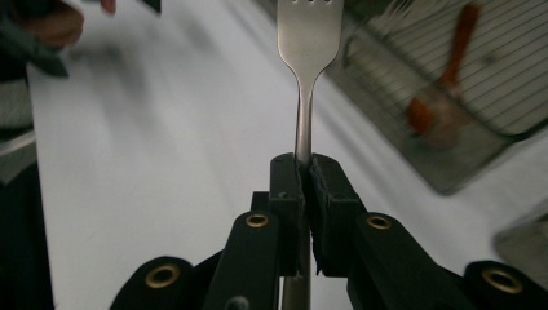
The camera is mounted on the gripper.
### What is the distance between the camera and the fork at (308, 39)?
4.6 in

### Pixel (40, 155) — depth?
9.8 in

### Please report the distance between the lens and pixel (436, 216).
7.3 in

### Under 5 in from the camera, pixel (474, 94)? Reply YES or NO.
NO

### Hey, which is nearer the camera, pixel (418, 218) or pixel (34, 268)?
Pixel (418, 218)

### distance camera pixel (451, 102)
5.6 in

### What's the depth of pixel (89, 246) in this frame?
8.0 in

